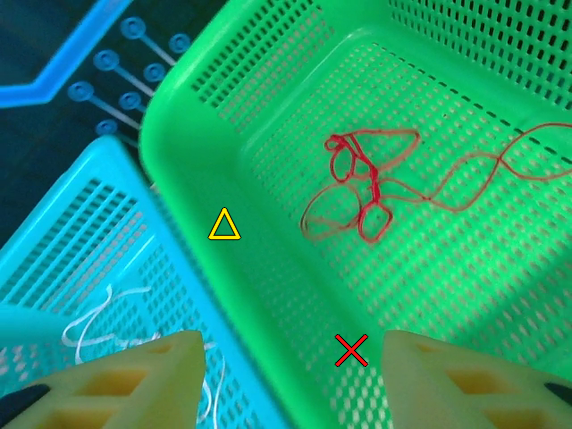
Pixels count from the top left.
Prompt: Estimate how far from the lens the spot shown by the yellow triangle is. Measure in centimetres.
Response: 25.7 centimeters

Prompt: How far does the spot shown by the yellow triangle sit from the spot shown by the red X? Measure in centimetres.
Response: 12.6 centimeters

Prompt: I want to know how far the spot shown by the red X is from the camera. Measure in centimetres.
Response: 23.9 centimeters

